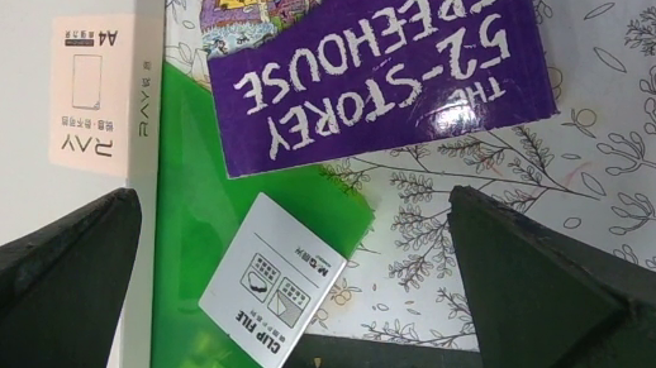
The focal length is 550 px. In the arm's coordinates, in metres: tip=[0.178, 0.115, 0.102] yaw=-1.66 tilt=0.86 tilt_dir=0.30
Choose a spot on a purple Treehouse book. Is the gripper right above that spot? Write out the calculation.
Purple Treehouse book: pixel (362, 53)
Going straight down, the gripper lands at: (388, 154)
Gap right in the image ≈ -0.004 m
Gap up in the image ≈ 0.043 m
Image right, in the arm's axes = (cos(yaw), sin(yaw)) = (cos(-1.66), sin(-1.66)) = (-0.089, -0.996)
Image up, in the arm's axes = (-sin(yaw), cos(yaw)) = (0.996, -0.089)
Move = gap right · image right + gap up · image up = -0.004 · (-0.089, -0.996) + 0.043 · (0.996, -0.089) = (0.043, 0.000) m
Target = tip + move = (0.178, 0.115) + (0.043, 0.000) = (0.221, 0.115) m
Length of the move = √(0.043² + 0.000²) = 0.043 m
Lined up (within 0.02 m)? 0.043 ≥ 0.02, so no
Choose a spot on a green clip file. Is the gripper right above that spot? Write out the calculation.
Green clip file: pixel (212, 243)
Going straight down, the gripper lands at: (388, 154)
Gap right in the image ≈ -0.089 m
Gap up in the image ≈ -0.048 m
Image right, in the arm's axes = (cos(yaw), sin(yaw)) = (cos(-1.66), sin(-1.66)) = (-0.089, -0.996)
Image up, in the arm's axes = (-sin(yaw), cos(yaw)) = (0.996, -0.089)
Move = gap right · image right + gap up · image up = -0.089 · (-0.089, -0.996) + (-0.048) · (0.996, -0.089) = (-0.040, 0.093) m
Target = tip + move = (0.178, 0.115) + (-0.040, 0.093) = (0.138, 0.208) m
Length of the move = √((-0.040)² + 0.093²) = 0.101 m
Lined up (within 0.02 m)? 0.101 ≥ 0.02, so no
